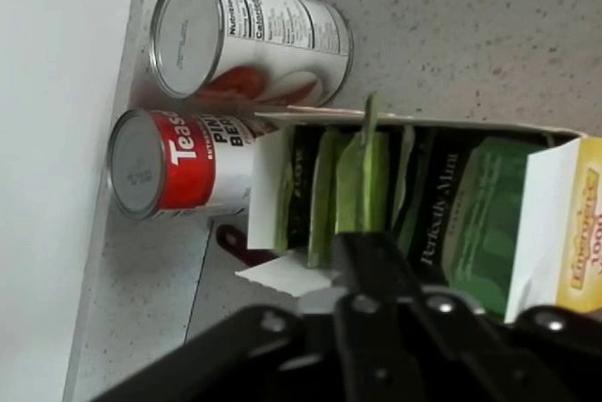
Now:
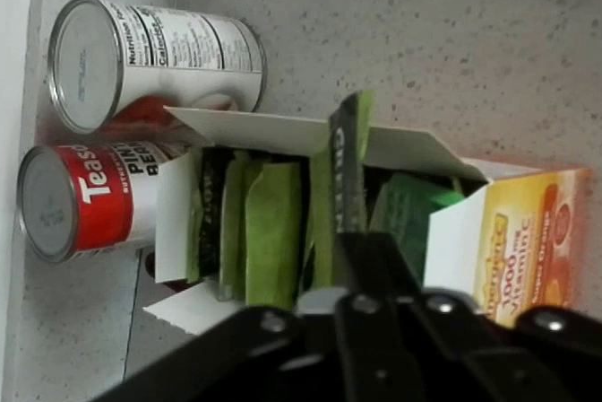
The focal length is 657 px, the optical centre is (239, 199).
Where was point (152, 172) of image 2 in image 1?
[236, 143]
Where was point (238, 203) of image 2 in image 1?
[329, 172]
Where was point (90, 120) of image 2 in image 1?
[186, 86]
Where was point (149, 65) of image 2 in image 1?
[246, 37]
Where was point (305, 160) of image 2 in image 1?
[396, 129]
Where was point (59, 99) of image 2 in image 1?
[157, 65]
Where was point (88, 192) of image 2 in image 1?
[176, 154]
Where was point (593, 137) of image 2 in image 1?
out of view
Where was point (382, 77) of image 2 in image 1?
[469, 64]
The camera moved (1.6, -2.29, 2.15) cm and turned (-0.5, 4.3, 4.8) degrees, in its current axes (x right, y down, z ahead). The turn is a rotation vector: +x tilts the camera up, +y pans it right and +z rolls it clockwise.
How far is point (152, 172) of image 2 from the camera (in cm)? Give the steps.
Same point in image 1: (236, 143)
Lens distortion: small
Without the rotation = (236, 143) rotated by (0.5, -4.3, -4.8) degrees = (182, 140)
Disparity in y = 140 − 172 = -32 px
Pixels from centre = 140 − 199 = -59 px
Depth = (focal length × move down − pixels from centre × move ahead) / disparity = (657 × (-2.29) − (-59) × 2.15) / (-32) = (-1504.53 − (-126.85)) / (-32) = -1377.68 / (-32) = 43.1 cm
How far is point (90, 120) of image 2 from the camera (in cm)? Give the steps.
Same point in image 1: (186, 86)
Lens distortion: small
Without the rotation = (186, 86) rotated by (0.5, -4.3, -4.8) degrees = (126, 86)
Disparity in x = 126 − 90 = 36 px
Pixels from centre = 126 − 239 = -113 px
Depth = (focal length × move right − pixels from centre × move ahead) / disparity = (657 × 1.6 − (-113) × 2.15) / 36 = (1051.2 − (-242.95)) / 36 = 1294.15 / 36 = 35.9 cm
